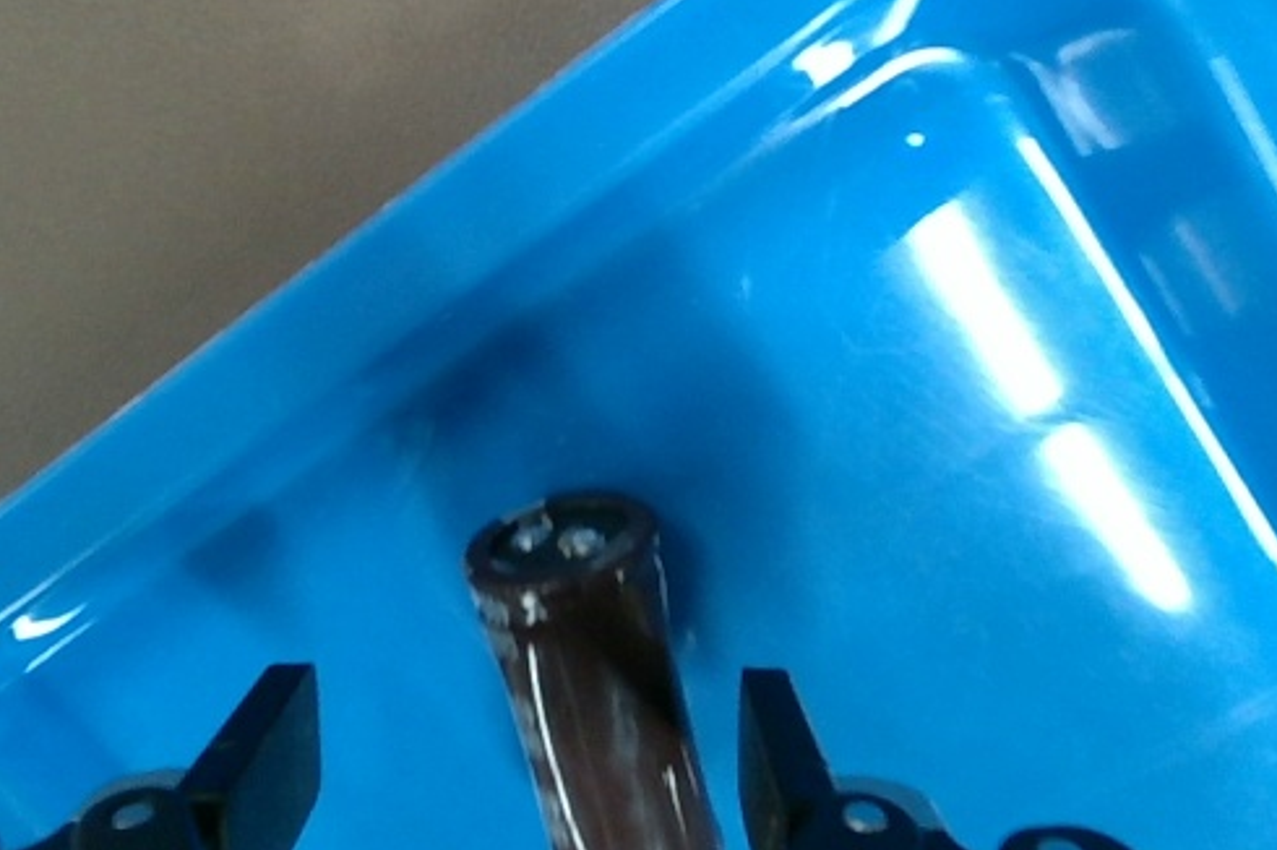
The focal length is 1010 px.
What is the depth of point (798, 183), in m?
0.144
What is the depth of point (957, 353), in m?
0.150
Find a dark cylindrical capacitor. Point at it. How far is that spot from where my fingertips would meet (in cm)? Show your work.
Where the fingertips would meet: pixel (526, 745), depth ≈ 16.4 cm
Dark cylindrical capacitor: pixel (566, 574), depth ≈ 13.9 cm
Forward = object depth − fingertip depth = 13.9 − 16.4 = -2.5 cm
Right of the fingertips ≈ 0.7 cm
Down from the fingertips ≈ -3.3 cm
Straight-line distance = √(forward² + right² + down²) = √((-2.5)² + 0.7² + (-3.3)²) = 4.2 cm
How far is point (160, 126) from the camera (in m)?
0.153
